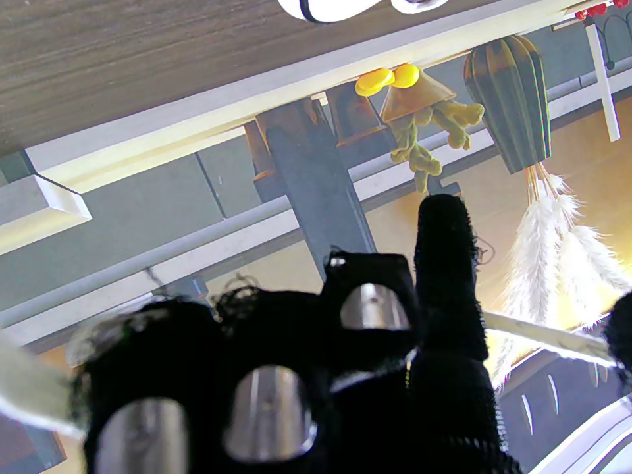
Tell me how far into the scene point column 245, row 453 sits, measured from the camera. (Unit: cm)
approximately 6.9 cm
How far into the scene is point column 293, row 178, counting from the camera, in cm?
approximately 42.9 cm
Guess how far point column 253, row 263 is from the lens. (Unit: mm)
approximately 428 mm
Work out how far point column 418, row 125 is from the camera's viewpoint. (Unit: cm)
approximately 45.7 cm
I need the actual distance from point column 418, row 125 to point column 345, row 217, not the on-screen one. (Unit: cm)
approximately 15.0 cm
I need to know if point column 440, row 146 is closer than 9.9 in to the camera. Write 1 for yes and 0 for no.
0
